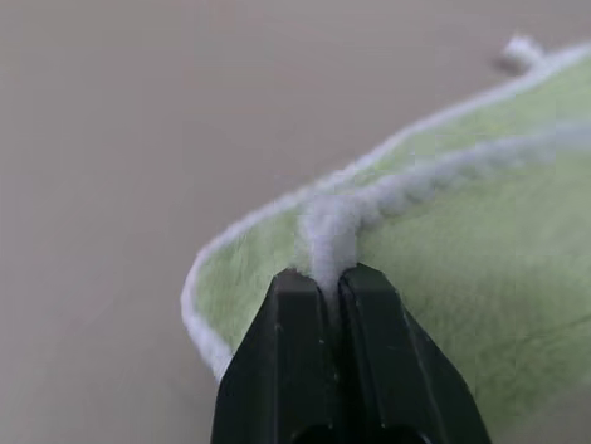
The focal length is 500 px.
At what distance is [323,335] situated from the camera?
0.070 m

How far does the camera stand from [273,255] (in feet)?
0.355

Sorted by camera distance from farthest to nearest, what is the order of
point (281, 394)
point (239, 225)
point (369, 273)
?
point (239, 225) → point (369, 273) → point (281, 394)

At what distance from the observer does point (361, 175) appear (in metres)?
0.118

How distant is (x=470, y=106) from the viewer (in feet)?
0.443

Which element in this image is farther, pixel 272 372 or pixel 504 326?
pixel 504 326

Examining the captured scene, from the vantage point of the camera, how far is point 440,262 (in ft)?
0.337

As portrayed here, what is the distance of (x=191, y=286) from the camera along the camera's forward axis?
0.110 m

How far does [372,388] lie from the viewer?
0.062m

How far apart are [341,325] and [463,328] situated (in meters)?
0.031

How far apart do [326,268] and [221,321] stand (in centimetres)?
2.9

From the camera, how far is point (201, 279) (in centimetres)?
10.9

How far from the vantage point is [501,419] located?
88 mm

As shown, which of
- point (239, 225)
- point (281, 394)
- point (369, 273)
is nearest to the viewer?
point (281, 394)

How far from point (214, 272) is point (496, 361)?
0.060m

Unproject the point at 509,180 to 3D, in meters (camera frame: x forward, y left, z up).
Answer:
(0.114, -0.049, 0.009)

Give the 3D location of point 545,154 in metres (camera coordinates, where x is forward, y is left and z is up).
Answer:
(0.119, -0.059, 0.016)

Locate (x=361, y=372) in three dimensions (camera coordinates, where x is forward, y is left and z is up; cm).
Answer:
(6.5, -0.9, -2.0)

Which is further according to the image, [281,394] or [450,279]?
[450,279]

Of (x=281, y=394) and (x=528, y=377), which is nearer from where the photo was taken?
(x=281, y=394)

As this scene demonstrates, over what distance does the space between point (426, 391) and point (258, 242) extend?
0.189 feet
